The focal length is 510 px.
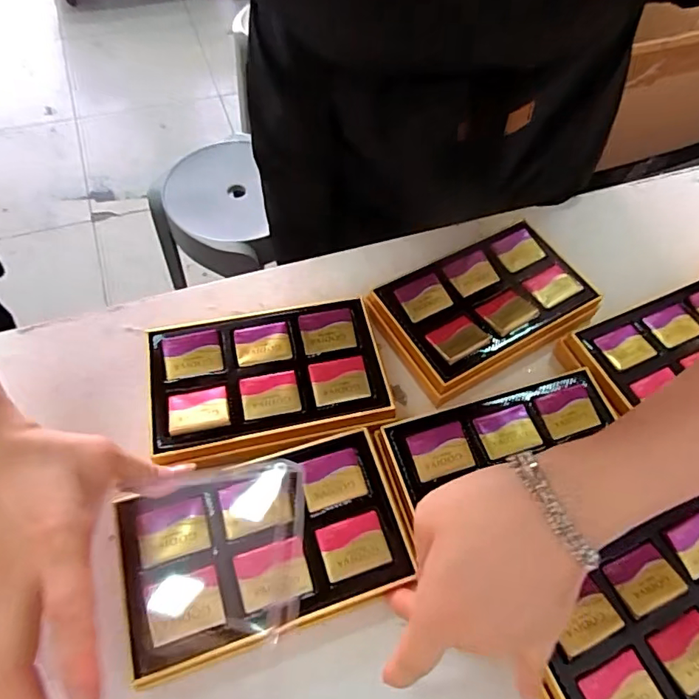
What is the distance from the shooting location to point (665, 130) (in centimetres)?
96.2

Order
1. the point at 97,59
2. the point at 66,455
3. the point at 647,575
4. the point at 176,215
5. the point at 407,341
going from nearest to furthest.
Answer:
1. the point at 66,455
2. the point at 647,575
3. the point at 407,341
4. the point at 176,215
5. the point at 97,59

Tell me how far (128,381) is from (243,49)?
1.137m

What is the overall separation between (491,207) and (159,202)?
2.073 ft

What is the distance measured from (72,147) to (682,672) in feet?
6.487

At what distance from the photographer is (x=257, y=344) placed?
376 millimetres

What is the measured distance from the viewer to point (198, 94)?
1857 millimetres

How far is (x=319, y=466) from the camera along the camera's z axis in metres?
0.329

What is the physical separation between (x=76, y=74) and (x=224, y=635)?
2.176 meters

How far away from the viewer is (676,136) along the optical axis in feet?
3.145

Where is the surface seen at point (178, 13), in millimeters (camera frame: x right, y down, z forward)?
(-677, -1342, 2116)

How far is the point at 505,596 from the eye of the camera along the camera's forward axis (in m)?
0.215

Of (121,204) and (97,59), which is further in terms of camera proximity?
(97,59)

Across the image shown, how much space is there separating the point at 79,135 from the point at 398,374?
1.768 metres

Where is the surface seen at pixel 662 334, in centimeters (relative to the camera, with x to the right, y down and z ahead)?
(24.9, -1.1, 39.5)

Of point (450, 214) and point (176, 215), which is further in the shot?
point (176, 215)

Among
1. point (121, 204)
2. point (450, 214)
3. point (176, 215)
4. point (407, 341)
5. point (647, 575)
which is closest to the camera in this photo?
point (647, 575)

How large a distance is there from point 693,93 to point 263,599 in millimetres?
1109

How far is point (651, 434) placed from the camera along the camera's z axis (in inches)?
9.76

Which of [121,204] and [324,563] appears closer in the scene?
[324,563]

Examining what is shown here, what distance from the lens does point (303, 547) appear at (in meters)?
0.303

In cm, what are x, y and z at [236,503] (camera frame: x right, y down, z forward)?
(-6.8, 9.5, 31.4)

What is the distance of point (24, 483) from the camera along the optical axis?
25.7cm
